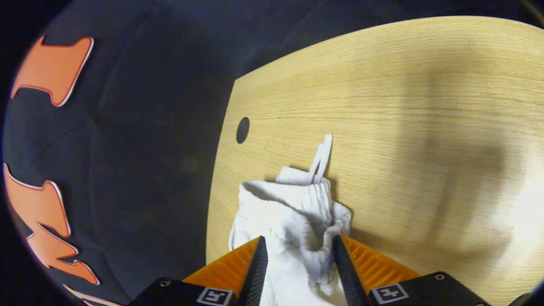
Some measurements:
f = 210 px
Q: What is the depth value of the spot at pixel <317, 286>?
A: 13.2 centimetres
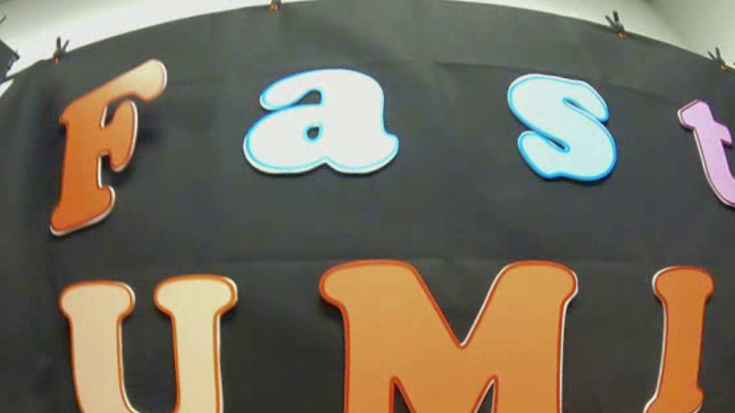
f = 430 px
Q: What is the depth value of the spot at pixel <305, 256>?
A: 45.9 centimetres
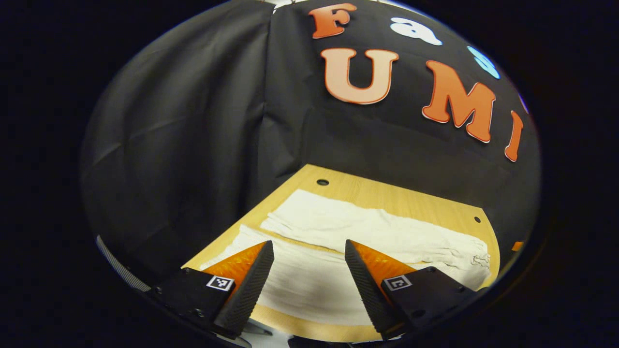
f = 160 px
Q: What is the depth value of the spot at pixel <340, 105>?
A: 57.7 centimetres
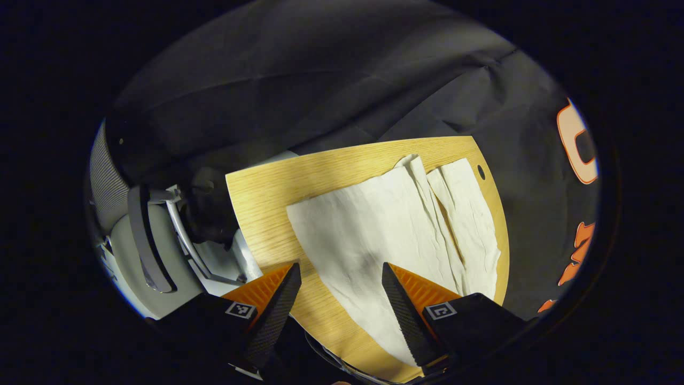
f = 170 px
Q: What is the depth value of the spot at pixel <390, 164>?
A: 23.9 centimetres
